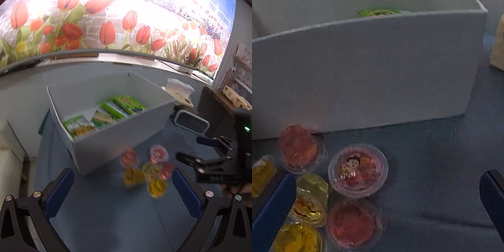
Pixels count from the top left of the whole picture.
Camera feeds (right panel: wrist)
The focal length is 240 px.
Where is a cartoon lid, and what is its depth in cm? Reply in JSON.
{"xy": [358, 168], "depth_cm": 18.4}
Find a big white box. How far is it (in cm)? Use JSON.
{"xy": [327, 79], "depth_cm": 19.0}
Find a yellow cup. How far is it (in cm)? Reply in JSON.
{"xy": [298, 246], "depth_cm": 15.4}
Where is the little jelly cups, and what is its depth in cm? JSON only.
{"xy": [320, 198], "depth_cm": 17.3}
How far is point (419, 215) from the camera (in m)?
0.182
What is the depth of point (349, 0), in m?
0.332
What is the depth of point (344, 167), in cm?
18.6
